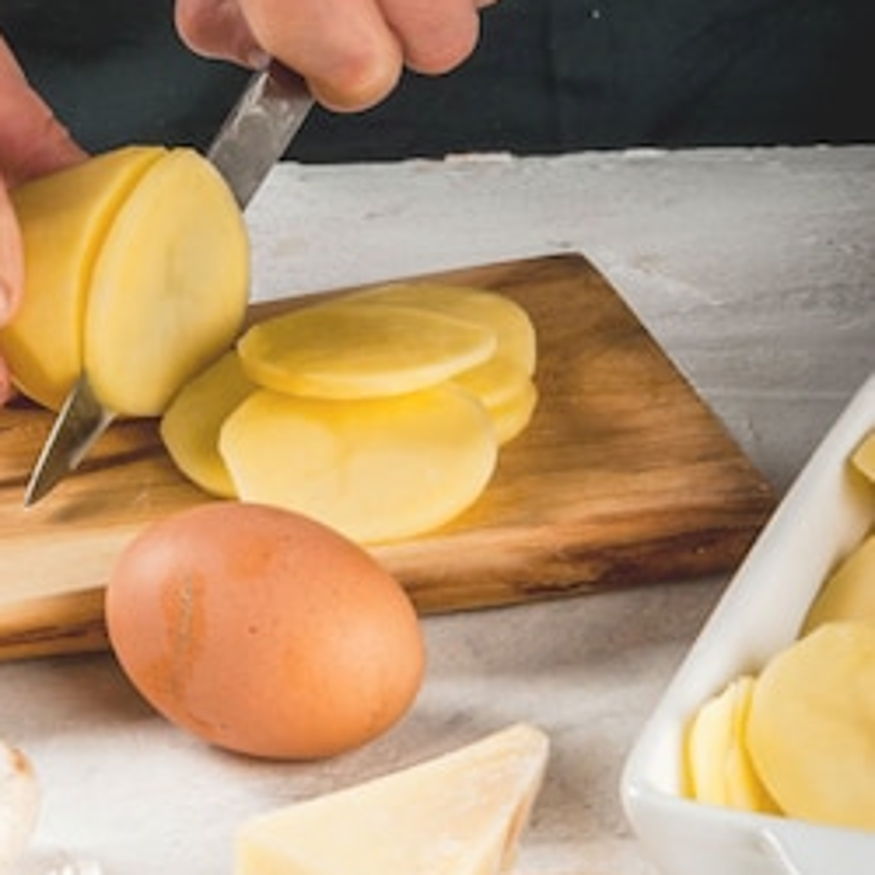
Between the knife and the brown egg, the nearer to the camera turns out to be the brown egg.
Between the wedge of cheese and the sliced potato at <362, 460>, the nearer to the camera turns out to be the wedge of cheese.
Tip to tip, the sliced potato at <362, 460> measures about 5.4 cm.
The estimated width of the brown egg is 4.4 cm.
